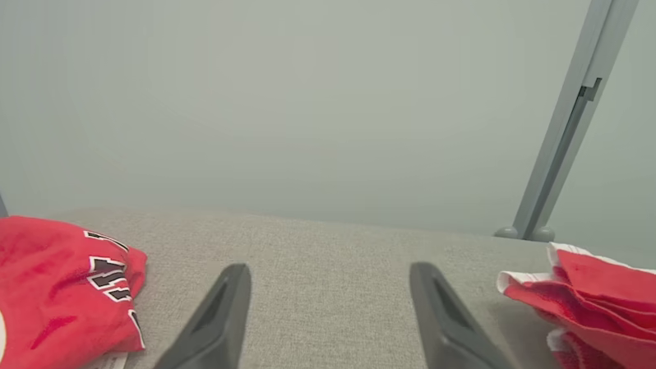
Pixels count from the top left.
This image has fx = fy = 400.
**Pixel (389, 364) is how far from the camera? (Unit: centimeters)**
The camera is 23.4 cm from pixel (389, 364).

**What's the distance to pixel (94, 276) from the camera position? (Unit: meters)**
Its depth is about 0.245 m.

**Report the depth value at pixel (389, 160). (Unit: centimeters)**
It's about 69.0 cm away.

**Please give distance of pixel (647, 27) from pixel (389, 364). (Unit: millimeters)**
It's about 653 mm.

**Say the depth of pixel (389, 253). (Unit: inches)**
Approximately 14.6 in.

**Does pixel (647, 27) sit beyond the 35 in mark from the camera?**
no

